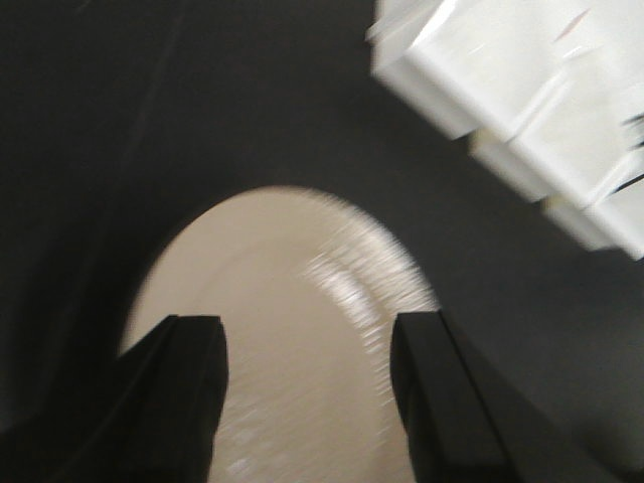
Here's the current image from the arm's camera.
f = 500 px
Quick one: depth of the spot at pixel (514, 419)? Use a full sentence.
=> The camera is separated from the spot at pixel (514, 419) by 7.9 cm.
Quick one: depth of the spot at pixel (219, 112)? Use a full sentence.
=> The camera is separated from the spot at pixel (219, 112) by 35.3 cm.
Quick one: depth of the spot at pixel (33, 344)? Use a full sentence.
=> The camera is separated from the spot at pixel (33, 344) by 23.0 cm.
Quick one: depth of the spot at pixel (287, 369)? Use a full sentence.
=> The camera is separated from the spot at pixel (287, 369) by 27.5 cm.
Quick one: depth of the spot at pixel (66, 427)? Use a full sentence.
=> The camera is separated from the spot at pixel (66, 427) by 7.4 cm.
